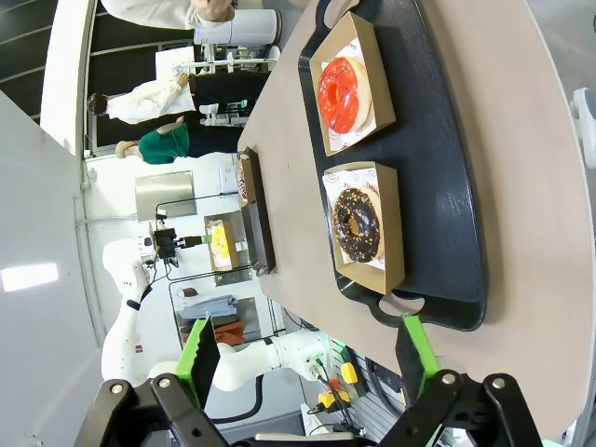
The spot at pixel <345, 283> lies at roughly 48.0 centimetres from the camera.
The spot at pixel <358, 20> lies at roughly 31.4 centimetres from the camera.
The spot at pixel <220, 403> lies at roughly 389.4 centimetres from the camera.
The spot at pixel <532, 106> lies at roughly 18.9 centimetres from the camera.
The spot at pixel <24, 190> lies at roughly 222.6 centimetres from the camera.
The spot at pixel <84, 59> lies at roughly 329.6 centimetres from the camera.
